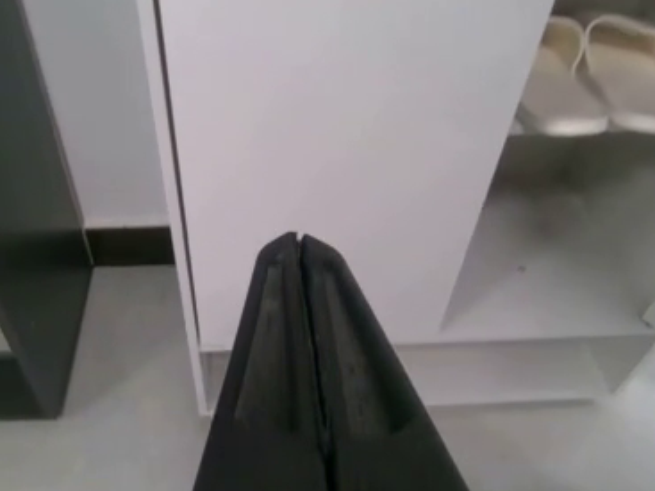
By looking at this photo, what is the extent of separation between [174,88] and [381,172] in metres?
0.178

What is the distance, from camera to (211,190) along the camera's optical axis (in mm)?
474

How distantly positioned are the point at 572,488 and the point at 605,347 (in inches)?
7.07

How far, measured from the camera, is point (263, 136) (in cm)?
44.7

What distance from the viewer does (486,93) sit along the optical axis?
45.3cm

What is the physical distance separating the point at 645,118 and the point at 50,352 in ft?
2.185

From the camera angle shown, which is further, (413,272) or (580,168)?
(580,168)

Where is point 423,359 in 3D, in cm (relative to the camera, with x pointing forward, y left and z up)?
(76.0, -12.0, -14.7)

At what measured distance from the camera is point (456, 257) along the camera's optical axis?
0.570 m

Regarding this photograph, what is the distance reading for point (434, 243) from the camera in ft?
1.819

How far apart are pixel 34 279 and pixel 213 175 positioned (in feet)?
1.005

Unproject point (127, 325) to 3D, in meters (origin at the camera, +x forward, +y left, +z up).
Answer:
(0.803, 0.287, -0.115)

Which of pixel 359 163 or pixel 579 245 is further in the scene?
pixel 579 245

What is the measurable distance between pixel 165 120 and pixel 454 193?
0.249 meters

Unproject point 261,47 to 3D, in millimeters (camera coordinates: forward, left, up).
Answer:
(399, 46, 133)

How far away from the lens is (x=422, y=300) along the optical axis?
0.610 meters

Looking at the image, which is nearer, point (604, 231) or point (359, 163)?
point (359, 163)

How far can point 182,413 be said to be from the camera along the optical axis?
2.339 feet

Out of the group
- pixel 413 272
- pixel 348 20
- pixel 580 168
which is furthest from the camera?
pixel 580 168

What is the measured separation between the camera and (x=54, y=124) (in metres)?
0.716

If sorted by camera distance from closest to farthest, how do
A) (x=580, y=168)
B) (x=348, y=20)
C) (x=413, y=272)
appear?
(x=348, y=20) < (x=413, y=272) < (x=580, y=168)

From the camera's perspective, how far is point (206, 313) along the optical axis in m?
0.579

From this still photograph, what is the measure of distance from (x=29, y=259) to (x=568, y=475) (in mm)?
679
